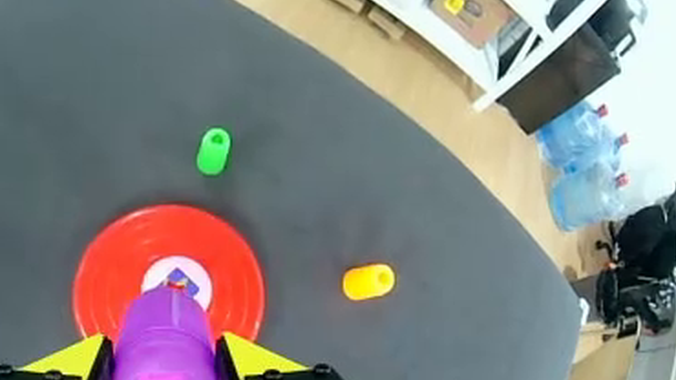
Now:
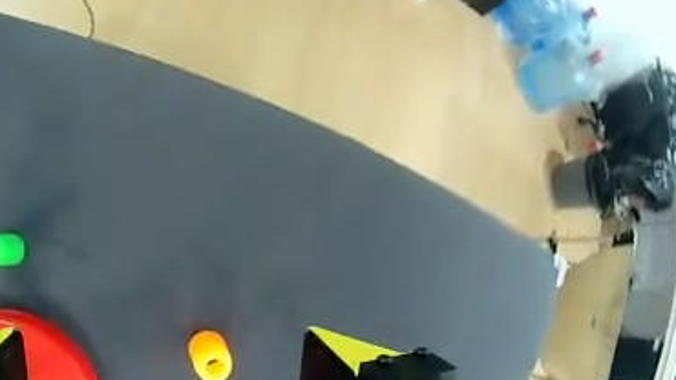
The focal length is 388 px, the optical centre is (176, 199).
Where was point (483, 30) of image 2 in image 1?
[526, 147]
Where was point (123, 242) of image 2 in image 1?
[307, 178]
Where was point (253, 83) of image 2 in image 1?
hidden
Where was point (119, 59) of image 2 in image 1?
[314, 52]
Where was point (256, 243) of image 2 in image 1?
[398, 207]
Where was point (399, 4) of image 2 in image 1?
[459, 111]
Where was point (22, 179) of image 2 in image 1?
[231, 109]
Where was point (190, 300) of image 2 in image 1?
[350, 238]
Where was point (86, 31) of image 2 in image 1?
hidden
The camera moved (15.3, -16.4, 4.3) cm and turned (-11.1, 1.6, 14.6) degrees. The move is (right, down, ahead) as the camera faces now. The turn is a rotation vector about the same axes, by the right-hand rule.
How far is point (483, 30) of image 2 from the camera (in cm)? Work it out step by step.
Match in image 1: (526, 147)
Lens distortion: too large to triangulate
Depth ≈ 109.7 cm
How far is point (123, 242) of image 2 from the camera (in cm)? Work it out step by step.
Match in image 1: (307, 178)
Lens distortion: small
Corrected for the turn = (307, 178) rotated by (11.1, -1.6, -14.6) degrees = (280, 70)
Disparity in y = 70 − 242 = -172 px
Pixels from centre = 70 − 199 = -129 px
Depth = (focal length × move down − pixels from centre × move ahead) / disparity = (388 × (-16.4) − (-129) × 4.3) / (-172) = (-6363.2 − (-554.7)) / (-172) = -5808.5 / (-172) = 33.8 cm
